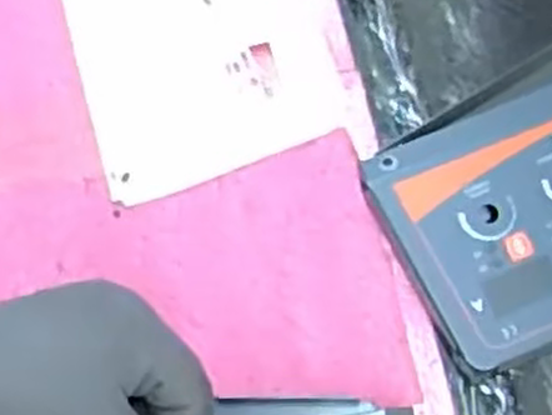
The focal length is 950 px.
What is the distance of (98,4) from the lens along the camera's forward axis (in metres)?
0.564

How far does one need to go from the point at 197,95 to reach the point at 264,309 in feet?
0.420

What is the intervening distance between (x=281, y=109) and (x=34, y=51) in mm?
146

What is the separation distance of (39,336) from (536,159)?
27.4 cm

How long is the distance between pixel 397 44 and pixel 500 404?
21.3 cm

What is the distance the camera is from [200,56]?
0.546 metres

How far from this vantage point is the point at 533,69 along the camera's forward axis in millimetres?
531

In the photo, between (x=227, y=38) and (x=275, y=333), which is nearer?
(x=275, y=333)

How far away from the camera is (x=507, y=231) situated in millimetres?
487

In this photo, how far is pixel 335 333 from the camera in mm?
495

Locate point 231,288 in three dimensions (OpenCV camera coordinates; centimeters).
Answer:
(-2.4, 4.3, 50.7)

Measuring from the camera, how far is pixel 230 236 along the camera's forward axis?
0.515m

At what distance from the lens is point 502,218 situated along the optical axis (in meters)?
0.491

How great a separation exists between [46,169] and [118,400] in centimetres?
19.7

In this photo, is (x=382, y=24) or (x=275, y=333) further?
(x=382, y=24)

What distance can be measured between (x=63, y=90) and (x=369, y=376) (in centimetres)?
23.5

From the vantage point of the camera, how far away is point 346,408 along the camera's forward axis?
469 millimetres

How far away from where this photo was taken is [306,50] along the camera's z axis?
545 mm

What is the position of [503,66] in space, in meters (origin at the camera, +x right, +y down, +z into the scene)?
(0.131, -0.081, 0.541)

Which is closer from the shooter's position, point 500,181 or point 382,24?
point 500,181

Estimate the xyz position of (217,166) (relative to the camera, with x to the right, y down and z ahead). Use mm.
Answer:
(-32, -22, 529)
